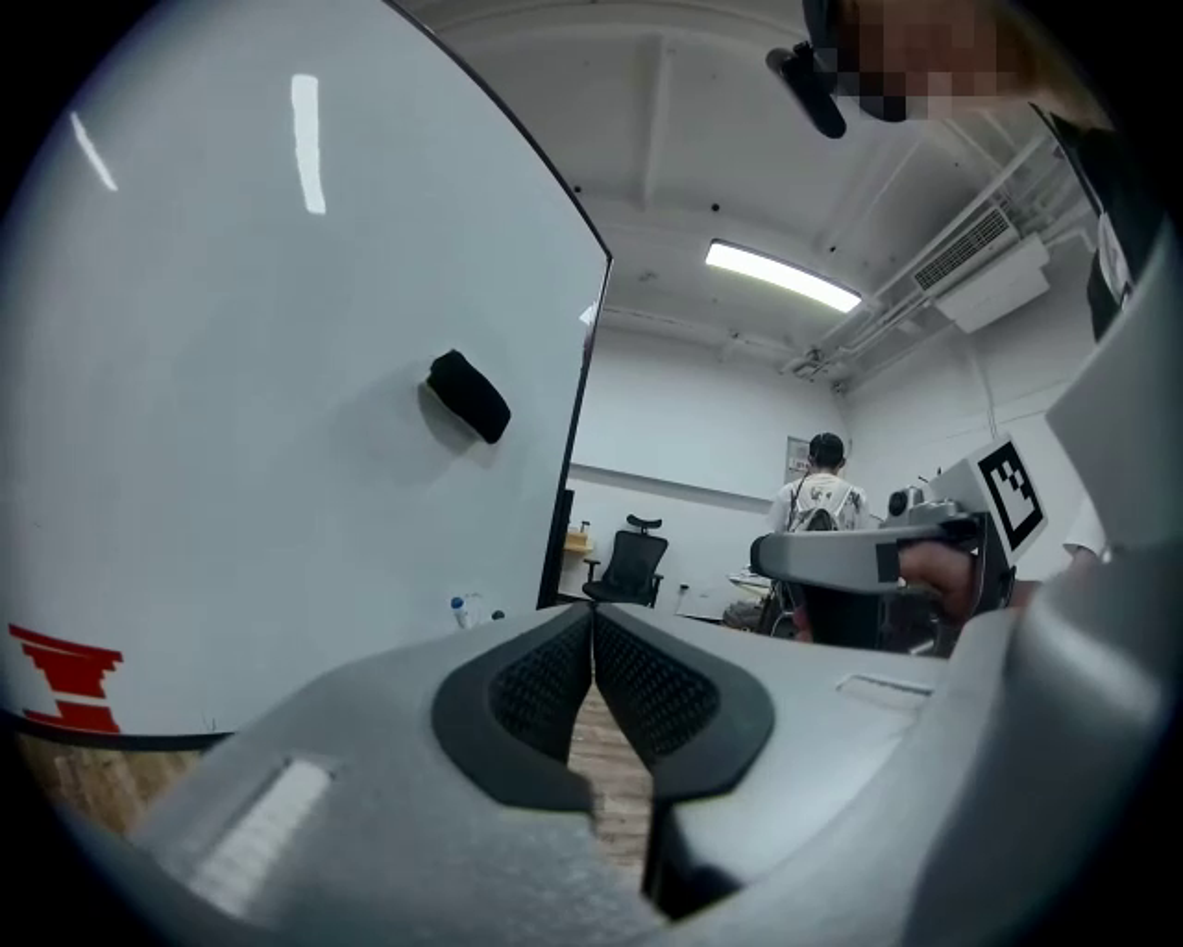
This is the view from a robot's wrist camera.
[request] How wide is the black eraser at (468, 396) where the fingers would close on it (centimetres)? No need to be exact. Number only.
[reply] 6
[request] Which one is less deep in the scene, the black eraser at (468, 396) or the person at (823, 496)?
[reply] black eraser
